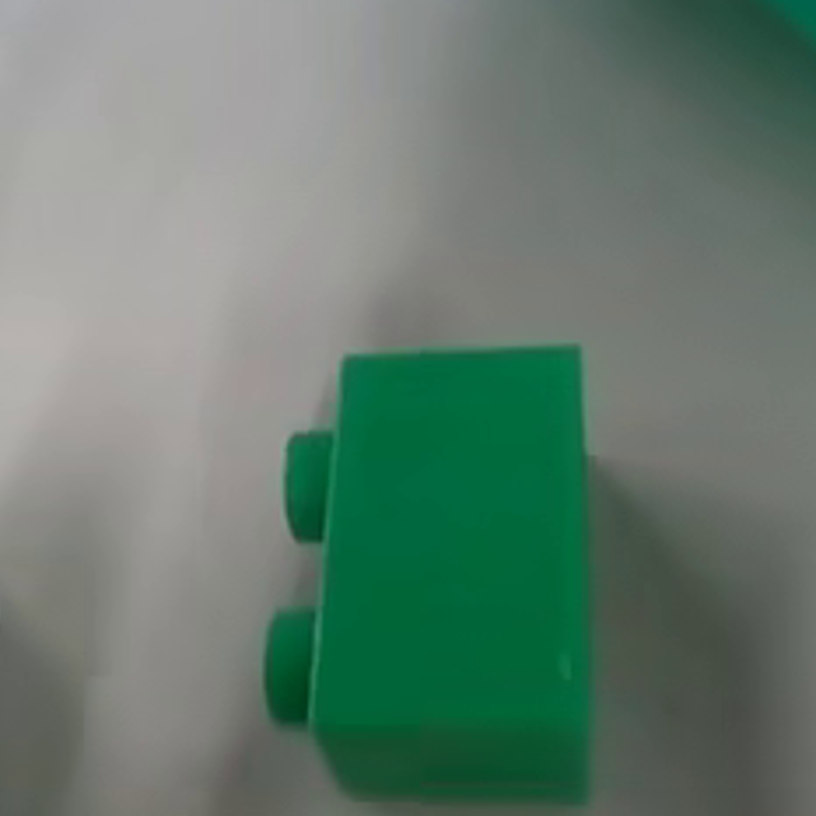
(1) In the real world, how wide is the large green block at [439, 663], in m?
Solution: 0.018 meters.
